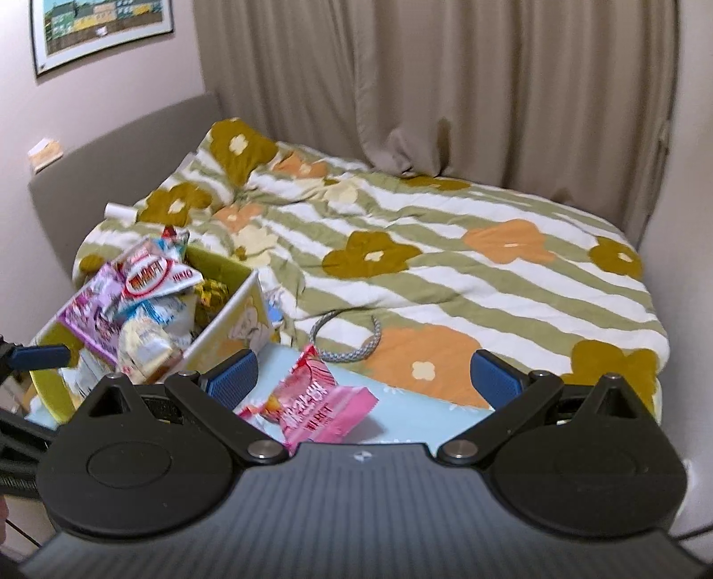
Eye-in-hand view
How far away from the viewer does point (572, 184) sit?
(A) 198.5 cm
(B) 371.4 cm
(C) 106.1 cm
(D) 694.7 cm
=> C
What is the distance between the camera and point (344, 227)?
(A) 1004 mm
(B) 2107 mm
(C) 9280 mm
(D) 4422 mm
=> A
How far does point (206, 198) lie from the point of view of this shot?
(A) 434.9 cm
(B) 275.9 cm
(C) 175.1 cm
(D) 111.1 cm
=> D
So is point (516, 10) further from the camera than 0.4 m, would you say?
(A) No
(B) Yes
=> B
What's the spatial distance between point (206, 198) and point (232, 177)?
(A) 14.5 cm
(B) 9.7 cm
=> A
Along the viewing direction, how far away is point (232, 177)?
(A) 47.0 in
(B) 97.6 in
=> A
